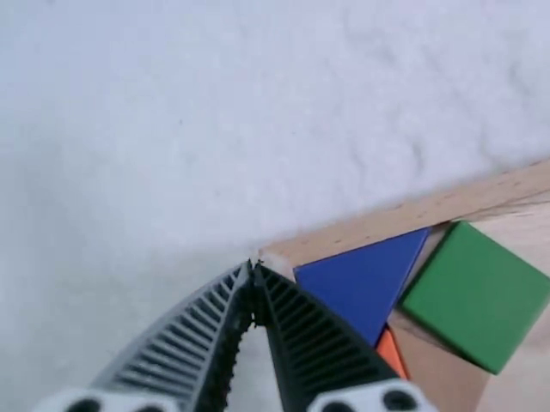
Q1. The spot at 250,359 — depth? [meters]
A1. 0.137 m.

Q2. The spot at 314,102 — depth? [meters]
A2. 0.150 m.

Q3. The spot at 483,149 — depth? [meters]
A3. 0.140 m.

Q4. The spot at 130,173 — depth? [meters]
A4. 0.153 m.

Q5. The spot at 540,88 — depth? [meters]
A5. 0.141 m.

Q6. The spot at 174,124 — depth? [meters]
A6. 0.154 m.

